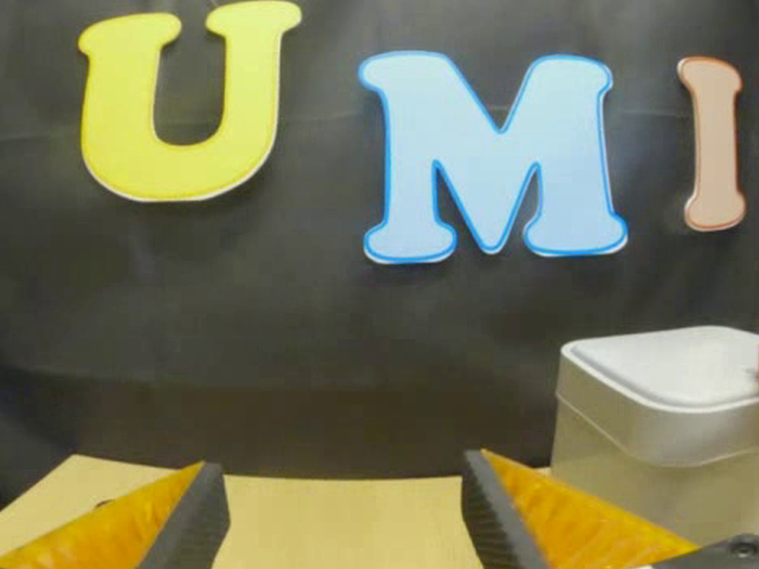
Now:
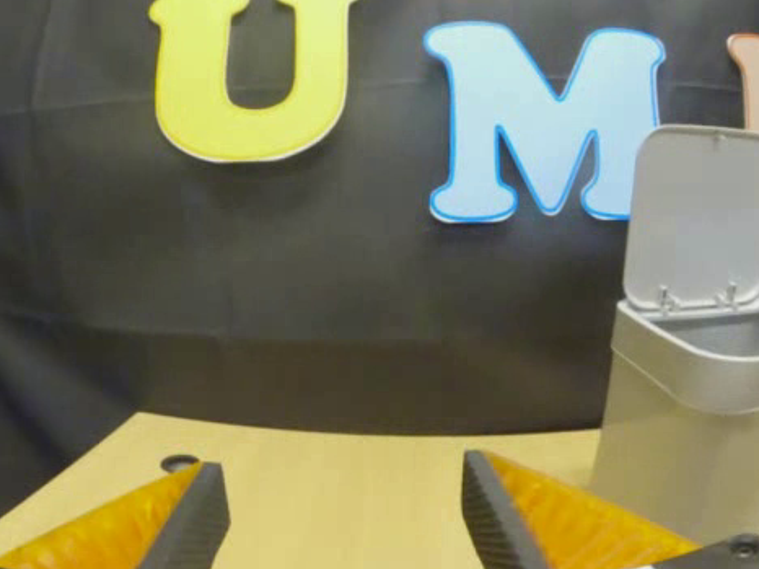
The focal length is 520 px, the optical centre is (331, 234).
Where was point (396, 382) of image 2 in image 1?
[334, 427]
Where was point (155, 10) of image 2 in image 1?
[85, 40]
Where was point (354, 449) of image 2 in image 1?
[293, 495]
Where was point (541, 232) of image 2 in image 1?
[482, 272]
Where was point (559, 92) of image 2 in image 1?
[500, 123]
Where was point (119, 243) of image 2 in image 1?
[45, 283]
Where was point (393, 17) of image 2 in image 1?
[329, 46]
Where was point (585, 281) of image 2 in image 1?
[528, 323]
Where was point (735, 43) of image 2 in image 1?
[685, 67]
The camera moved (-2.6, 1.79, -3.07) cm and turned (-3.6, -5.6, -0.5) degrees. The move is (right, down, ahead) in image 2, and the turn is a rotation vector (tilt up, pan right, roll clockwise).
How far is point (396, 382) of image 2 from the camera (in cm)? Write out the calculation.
In image 1: (334, 427)
Lens distortion: too large to triangulate
Estimated depth ≈ 72.4 cm
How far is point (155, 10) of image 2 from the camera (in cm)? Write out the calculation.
In image 1: (85, 40)
Lens distortion: too large to triangulate
Estimated depth ≈ 68.8 cm
